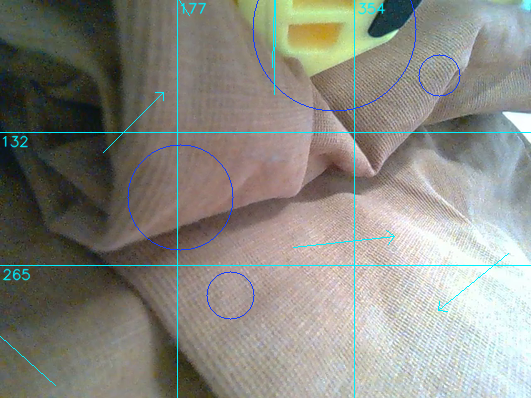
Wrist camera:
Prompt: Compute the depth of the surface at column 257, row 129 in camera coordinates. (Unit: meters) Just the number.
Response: 0.062

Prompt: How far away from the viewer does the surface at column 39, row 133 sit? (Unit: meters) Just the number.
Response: 0.063

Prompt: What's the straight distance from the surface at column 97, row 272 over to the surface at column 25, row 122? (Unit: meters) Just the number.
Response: 0.033

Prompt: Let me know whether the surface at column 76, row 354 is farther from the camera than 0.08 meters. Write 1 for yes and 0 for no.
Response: 0

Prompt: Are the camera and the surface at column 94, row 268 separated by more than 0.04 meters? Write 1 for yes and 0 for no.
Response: 1

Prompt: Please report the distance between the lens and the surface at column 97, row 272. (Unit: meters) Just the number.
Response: 0.065

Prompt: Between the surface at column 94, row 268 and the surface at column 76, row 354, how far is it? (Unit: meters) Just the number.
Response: 0.016

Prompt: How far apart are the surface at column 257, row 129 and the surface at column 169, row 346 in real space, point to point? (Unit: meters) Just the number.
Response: 0.046

